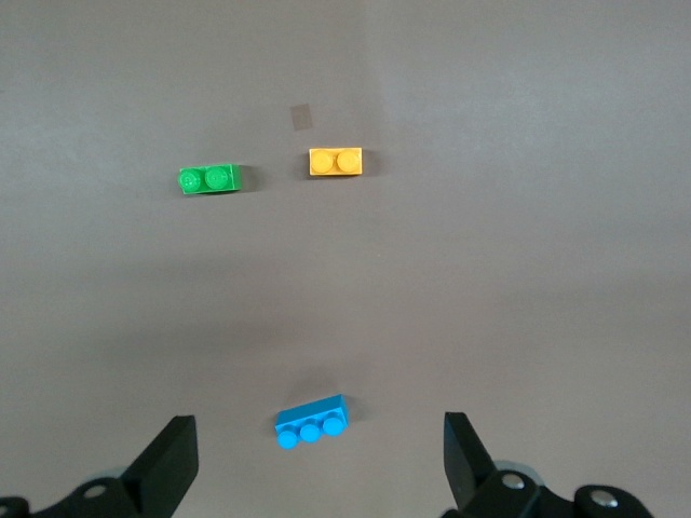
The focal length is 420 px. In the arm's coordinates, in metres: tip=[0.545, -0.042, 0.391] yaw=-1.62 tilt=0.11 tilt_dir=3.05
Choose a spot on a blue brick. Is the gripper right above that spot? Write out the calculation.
Blue brick: at (312, 422)
Going straight down, the gripper lands at: (342, 250)
Gap right in the image ≈ -0.044 m
Gap up in the image ≈ -0.228 m
Image right, in the arm's axes = (cos(yaw), sin(yaw)) = (cos(-1.62), sin(-1.62)) = (-0.049, -0.999)
Image up, in the arm's axes = (-sin(yaw), cos(yaw)) = (0.999, -0.049)
Move = gap right * image right + gap up * image up = -0.044 * (-0.049, -0.999) + (-0.228) * (0.999, -0.049) = (-0.226, 0.055) m
New position = tip + move = (0.545, -0.042) + (-0.226, 0.055) = (0.319, 0.013) m
Distance to move = sqrt((-0.226)^2 + 0.055^2) = 0.233 m
Lined up (within 0.02 m)? 0.233 >= 0.02, so no
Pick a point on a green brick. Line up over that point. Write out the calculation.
Green brick: at (208, 178)
Going straight down, the gripper lands at: (342, 250)
Gap right in the image ≈ -0.154 m
Gap up in the image ≈ 0.097 m
Image right, in the arm's axes = (cos(yaw), sin(yaw)) = (cos(-1.62), sin(-1.62)) = (-0.049, -0.999)
Image up, in the arm's axes = (-sin(yaw), cos(yaw)) = (0.999, -0.049)
Move = gap right * image right + gap up * image up = -0.154 * (-0.049, -0.999) + 0.097 * (0.999, -0.049) = (0.104, 0.149) m
New position = tip + move = (0.545, -0.042) + (0.104, 0.149) = (0.649, 0.107) m
Distance to move = sqrt(0.104^2 + 0.149^2) = 0.182 m
Lined up before moving (within 0.02 m)? 0.182 >= 0.02, so no
